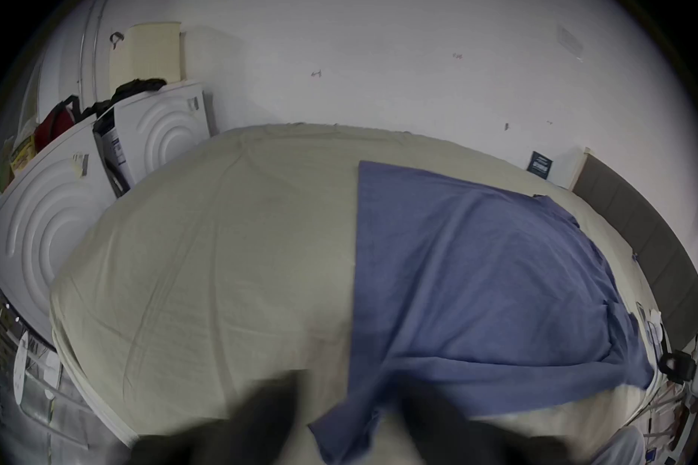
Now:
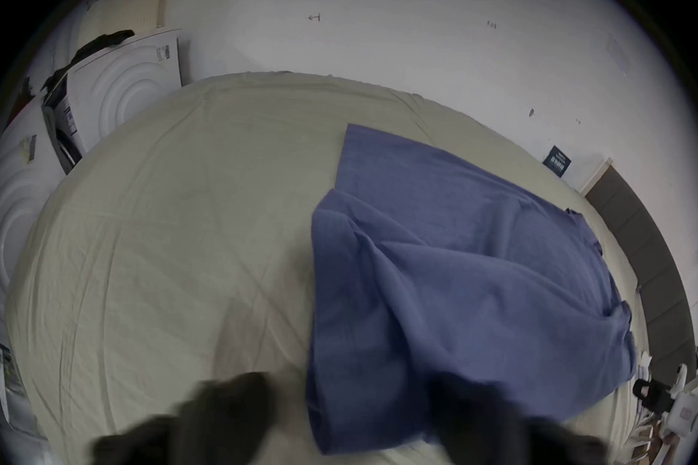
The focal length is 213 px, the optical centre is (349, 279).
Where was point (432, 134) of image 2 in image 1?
[416, 161]
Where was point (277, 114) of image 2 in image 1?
[312, 153]
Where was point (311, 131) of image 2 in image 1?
[338, 164]
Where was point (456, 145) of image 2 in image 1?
[433, 166]
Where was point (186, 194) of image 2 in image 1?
[269, 193]
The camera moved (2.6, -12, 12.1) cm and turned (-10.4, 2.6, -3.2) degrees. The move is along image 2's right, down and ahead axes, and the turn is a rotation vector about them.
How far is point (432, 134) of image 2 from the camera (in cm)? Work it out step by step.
Same point in image 1: (416, 161)
Lens distortion: too large to triangulate
Depth ≈ 29.0 cm
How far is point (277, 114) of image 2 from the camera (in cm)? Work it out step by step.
Same point in image 1: (312, 153)
Lens distortion: too large to triangulate
Depth ≈ 26.1 cm
